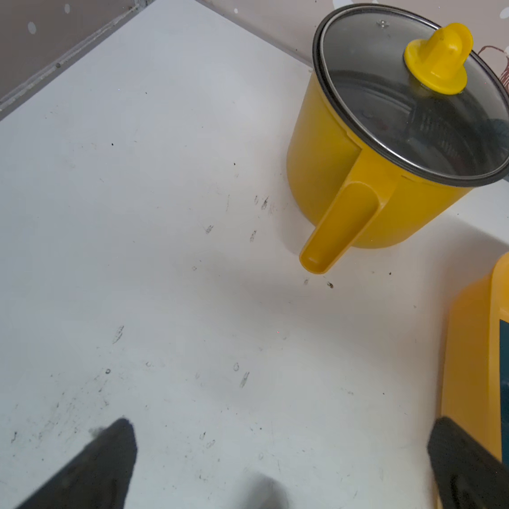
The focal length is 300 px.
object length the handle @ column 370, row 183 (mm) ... 96
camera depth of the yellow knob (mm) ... 198
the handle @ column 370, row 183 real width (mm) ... 27
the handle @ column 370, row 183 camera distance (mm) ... 182
